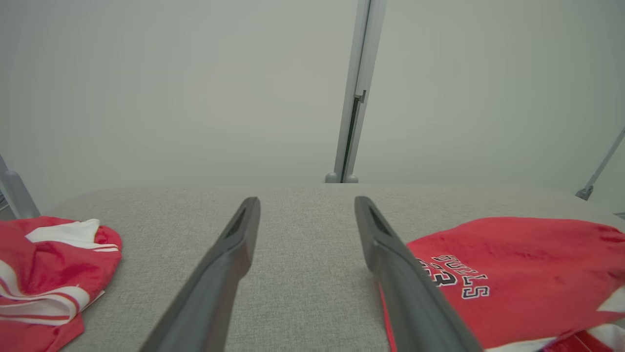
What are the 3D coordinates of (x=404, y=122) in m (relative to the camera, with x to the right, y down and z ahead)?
(0.283, -0.196, 0.733)

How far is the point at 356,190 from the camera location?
17.42 inches

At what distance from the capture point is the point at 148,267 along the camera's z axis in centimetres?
25.0

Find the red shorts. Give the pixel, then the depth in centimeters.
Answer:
(512, 278), 21.4 centimeters

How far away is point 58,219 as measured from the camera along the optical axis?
11.28 inches

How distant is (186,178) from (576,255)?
84.4 cm

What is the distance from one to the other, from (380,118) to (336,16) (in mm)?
294

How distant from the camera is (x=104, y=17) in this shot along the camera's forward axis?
20.49 inches

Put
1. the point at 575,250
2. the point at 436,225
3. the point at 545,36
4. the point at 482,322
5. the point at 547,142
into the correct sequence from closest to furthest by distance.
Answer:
the point at 482,322 → the point at 575,250 → the point at 436,225 → the point at 545,36 → the point at 547,142

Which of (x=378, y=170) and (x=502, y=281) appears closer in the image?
(x=502, y=281)

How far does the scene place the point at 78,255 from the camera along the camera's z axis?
0.212 meters

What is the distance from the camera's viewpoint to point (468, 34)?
0.627 metres

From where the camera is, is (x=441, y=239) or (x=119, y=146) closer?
(x=441, y=239)

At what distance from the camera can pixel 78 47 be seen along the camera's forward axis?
538 mm

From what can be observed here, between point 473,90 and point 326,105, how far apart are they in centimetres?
44.4

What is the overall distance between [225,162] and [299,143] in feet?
0.768

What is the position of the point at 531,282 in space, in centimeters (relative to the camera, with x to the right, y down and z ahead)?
(20.0, 8.8, 21.0)

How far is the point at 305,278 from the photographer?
0.249 meters
